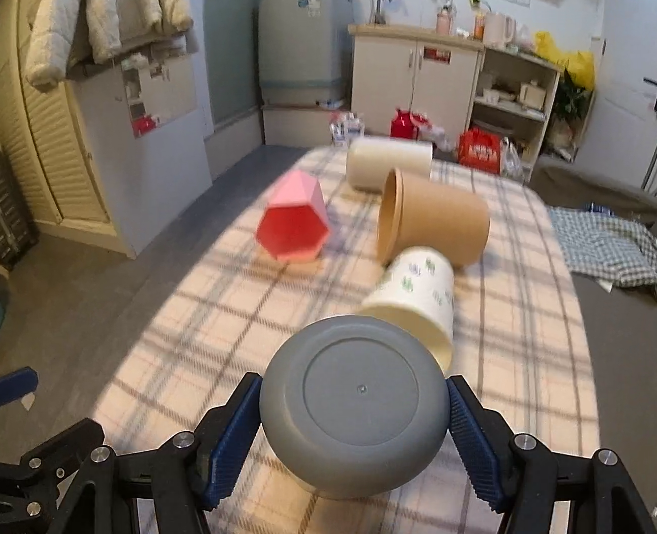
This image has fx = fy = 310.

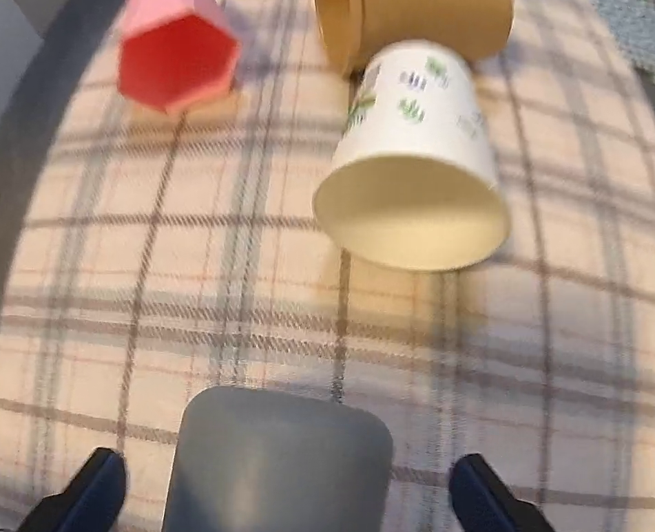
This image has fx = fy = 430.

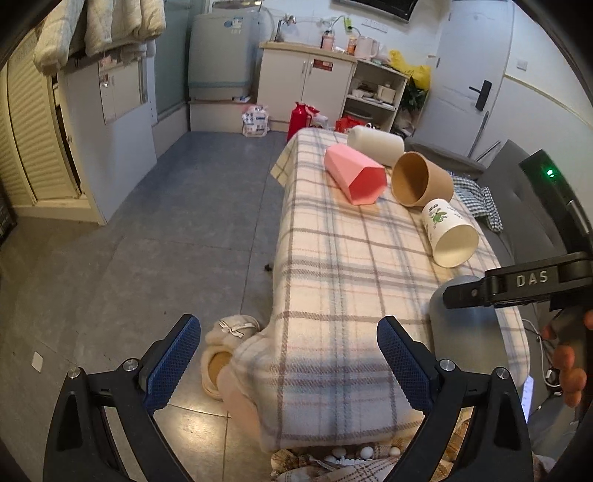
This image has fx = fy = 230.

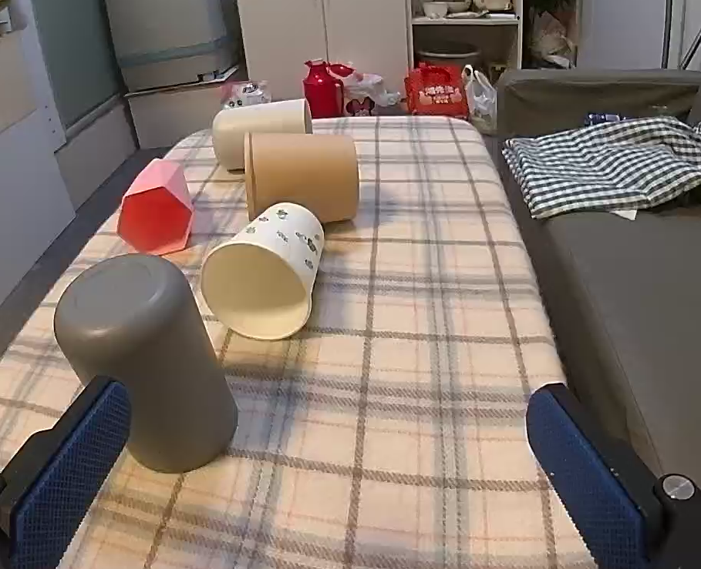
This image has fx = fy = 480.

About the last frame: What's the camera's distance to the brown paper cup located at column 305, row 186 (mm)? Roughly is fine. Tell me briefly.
It's about 363 millimeters away.
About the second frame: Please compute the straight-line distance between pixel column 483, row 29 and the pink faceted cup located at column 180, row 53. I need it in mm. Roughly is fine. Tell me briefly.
~154 millimeters
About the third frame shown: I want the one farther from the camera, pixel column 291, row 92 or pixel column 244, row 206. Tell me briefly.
The farther one is pixel column 291, row 92.
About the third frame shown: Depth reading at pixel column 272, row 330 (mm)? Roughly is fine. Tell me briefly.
Depth: 188 millimeters.
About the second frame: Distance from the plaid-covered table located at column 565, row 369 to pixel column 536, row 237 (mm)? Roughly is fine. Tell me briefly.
It comes to 64 millimeters.
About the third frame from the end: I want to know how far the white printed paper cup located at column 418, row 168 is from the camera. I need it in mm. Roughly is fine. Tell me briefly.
Roughly 131 millimeters.
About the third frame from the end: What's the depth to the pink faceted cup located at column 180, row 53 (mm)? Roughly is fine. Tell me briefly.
Around 191 millimeters.
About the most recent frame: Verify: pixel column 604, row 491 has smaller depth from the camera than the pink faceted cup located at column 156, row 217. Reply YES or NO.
YES.
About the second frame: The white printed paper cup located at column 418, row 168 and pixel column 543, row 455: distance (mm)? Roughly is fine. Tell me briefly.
129 millimeters or so.
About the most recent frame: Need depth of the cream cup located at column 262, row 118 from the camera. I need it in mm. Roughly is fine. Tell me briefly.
Estimated at 471 millimeters.
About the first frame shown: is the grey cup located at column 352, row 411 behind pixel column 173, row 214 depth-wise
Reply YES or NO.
NO.
